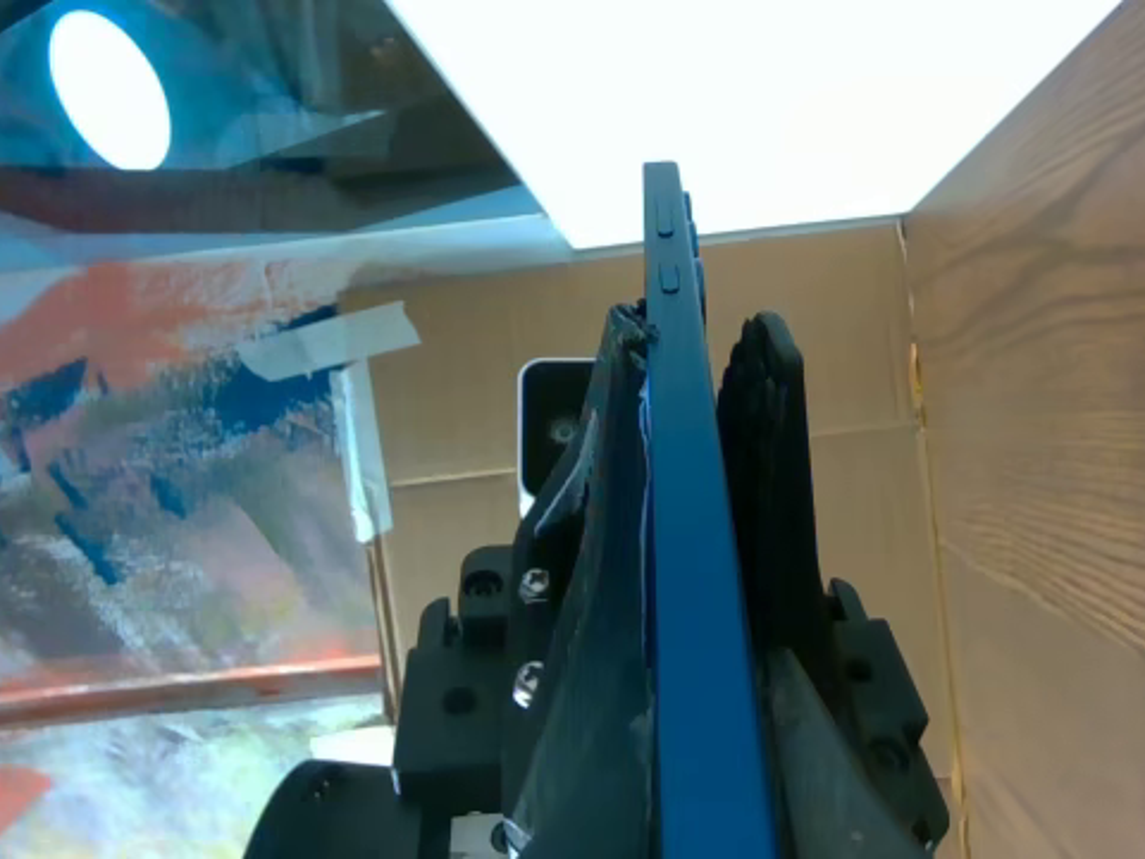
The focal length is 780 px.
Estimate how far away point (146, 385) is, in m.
0.83
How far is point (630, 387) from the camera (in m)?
0.11
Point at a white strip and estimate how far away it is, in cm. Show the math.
Position in the image: (356, 335)
Endpoints: (246, 366), (410, 321)
Size in pixels = √((410 - 246)² + (366 - 321)²) = 170 px
Real size ≈ 18.4 cm
Distance from the camera = focal length × real size / size in pixels = 780 × 18.4 / 170 = 84.4 cm
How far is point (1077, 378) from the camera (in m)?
0.48
